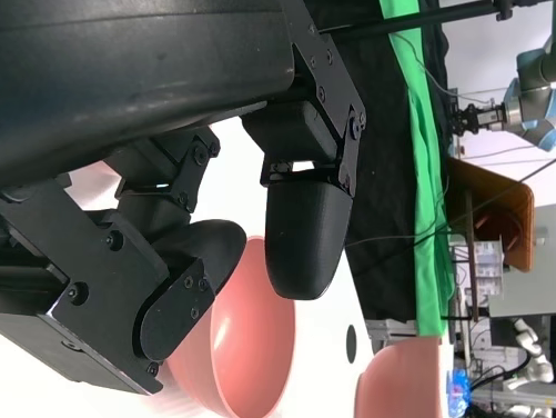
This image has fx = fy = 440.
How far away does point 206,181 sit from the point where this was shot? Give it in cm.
35.7
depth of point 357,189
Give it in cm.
94.8
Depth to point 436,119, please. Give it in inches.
44.9
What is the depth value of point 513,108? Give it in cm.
132.5
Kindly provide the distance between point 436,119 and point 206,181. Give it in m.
0.941
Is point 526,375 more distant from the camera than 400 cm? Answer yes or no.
no
